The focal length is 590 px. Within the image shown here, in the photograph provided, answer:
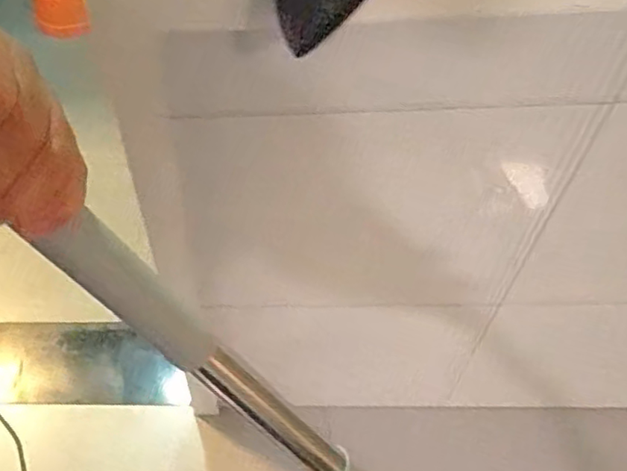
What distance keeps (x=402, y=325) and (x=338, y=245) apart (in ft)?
0.827

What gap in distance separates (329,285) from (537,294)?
296 mm

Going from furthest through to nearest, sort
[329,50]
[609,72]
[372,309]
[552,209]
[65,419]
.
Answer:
[65,419] > [372,309] > [552,209] > [609,72] > [329,50]

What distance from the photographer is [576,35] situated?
21.11 inches

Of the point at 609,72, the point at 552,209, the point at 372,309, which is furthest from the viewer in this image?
the point at 372,309

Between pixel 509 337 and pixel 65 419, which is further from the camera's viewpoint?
pixel 65 419

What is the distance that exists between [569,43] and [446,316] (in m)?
0.509

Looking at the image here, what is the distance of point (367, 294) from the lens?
89.3 cm

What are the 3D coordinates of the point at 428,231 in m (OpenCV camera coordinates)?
(0.143, -0.010, 0.805)

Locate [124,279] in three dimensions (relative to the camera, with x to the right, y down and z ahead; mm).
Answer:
(-91, 22, 277)

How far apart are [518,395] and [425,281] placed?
480 millimetres

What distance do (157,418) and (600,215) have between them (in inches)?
34.54

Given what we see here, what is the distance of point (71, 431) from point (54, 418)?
0.047m

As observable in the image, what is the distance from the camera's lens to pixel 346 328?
39.60 inches

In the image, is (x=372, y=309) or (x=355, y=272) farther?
(x=372, y=309)

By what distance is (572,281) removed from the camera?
899mm

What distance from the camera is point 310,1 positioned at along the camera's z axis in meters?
0.453

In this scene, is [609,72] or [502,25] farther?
[609,72]

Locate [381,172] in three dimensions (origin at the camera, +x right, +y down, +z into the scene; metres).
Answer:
(0.076, -0.077, 0.713)

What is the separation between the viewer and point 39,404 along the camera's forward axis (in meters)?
1.187

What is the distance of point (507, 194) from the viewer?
760 millimetres

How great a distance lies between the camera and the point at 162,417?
1.212 metres

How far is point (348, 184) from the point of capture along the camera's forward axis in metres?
0.725
